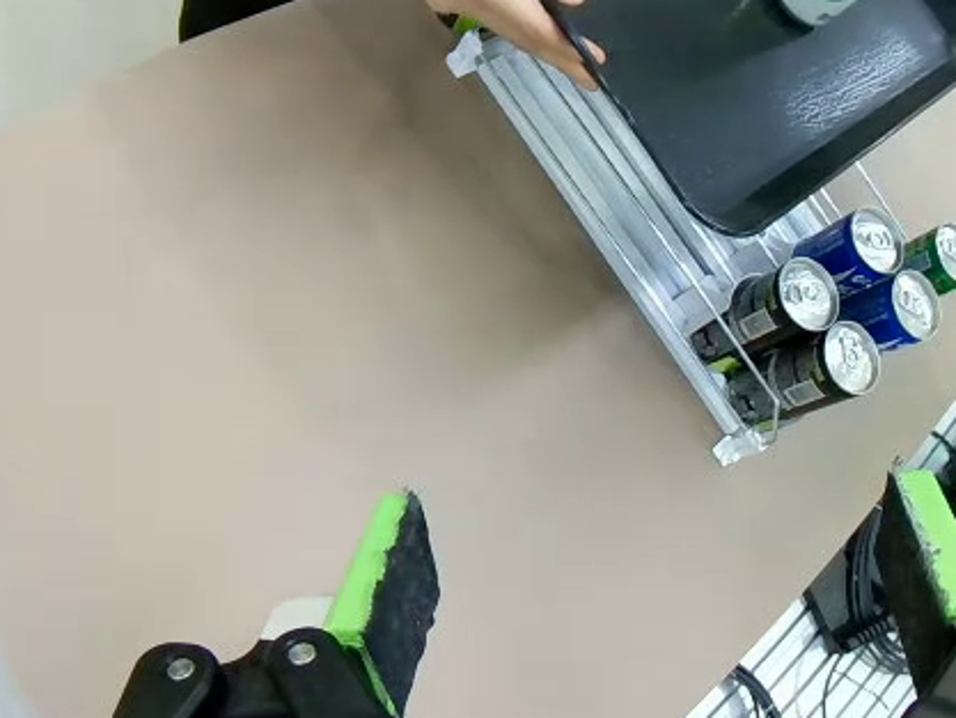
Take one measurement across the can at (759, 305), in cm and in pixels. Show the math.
Physical span ≈ 4.9 cm
Edges: (750, 278), (774, 345)
Span in the image = √((774 - 750)² + (345 - 278)²) = 71 px
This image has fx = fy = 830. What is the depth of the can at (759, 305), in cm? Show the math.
Distance = focal length × physical span / span in the image = 830 × 4.9 / 71 = 57.3 cm
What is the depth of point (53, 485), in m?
0.403
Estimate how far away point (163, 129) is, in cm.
50.5
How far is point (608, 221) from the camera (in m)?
0.634
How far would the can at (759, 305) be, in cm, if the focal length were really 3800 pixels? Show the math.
Distance = focal length × physical span / span in the image = 3800 × 4.9 / 71 = 262.3 cm
